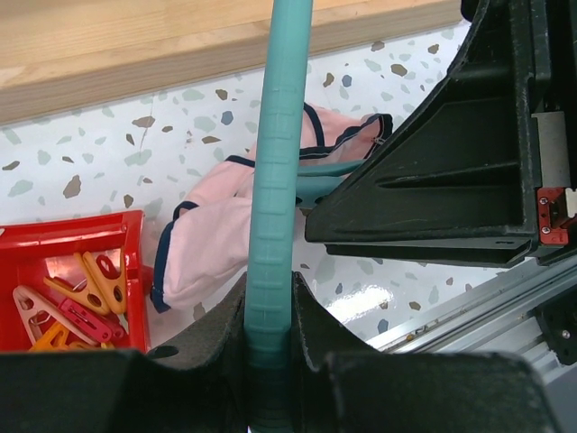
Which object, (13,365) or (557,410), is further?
(557,410)

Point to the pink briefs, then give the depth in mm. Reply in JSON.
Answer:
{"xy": [209, 244], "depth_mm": 280}

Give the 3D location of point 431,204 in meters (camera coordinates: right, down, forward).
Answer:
(0.052, -0.006, 0.132)

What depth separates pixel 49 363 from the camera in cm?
3.3

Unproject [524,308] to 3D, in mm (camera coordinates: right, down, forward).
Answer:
(265, 103, 401)

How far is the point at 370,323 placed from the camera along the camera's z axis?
1.175 feet

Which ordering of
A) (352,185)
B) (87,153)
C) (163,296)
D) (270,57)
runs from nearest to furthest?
1. (270,57)
2. (352,185)
3. (163,296)
4. (87,153)

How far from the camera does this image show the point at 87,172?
0.32 metres

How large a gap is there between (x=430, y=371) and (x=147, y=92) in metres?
0.38

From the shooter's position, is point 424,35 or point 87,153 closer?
point 87,153

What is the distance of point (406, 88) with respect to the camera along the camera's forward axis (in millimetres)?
416

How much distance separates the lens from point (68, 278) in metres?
0.30

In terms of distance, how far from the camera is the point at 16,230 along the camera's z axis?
10.60 inches

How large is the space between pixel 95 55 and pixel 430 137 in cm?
28.8

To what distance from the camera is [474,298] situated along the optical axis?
39.0 centimetres

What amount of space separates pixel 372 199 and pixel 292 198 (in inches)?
2.60

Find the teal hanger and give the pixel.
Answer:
[279,180]

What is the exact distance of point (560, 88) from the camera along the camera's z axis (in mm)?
114

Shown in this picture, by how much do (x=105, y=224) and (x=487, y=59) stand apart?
278mm
